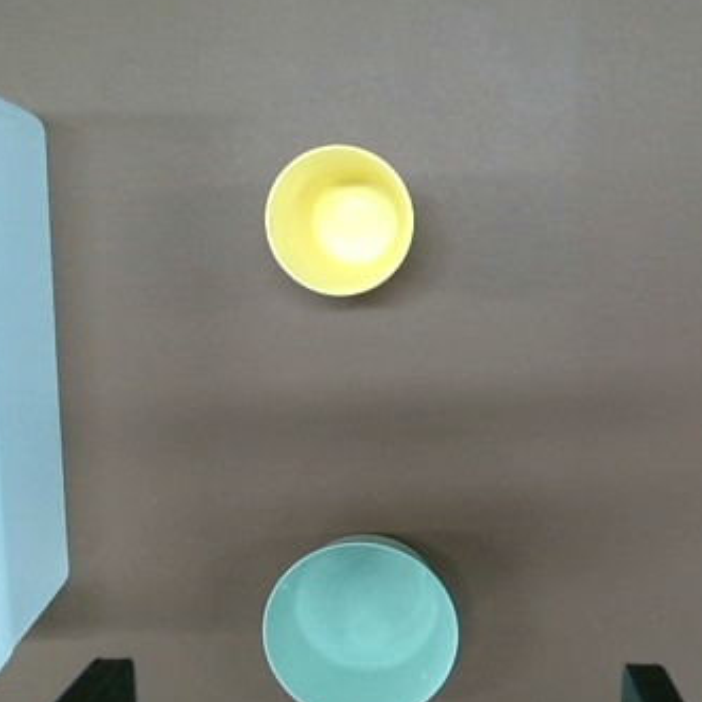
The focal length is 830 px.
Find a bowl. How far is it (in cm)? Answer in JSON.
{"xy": [361, 630], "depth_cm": 55.3}
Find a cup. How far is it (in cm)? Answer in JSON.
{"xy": [340, 223], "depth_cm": 50.4}
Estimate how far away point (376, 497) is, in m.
0.536
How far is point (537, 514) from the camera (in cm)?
53.8
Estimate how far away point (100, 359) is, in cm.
52.0
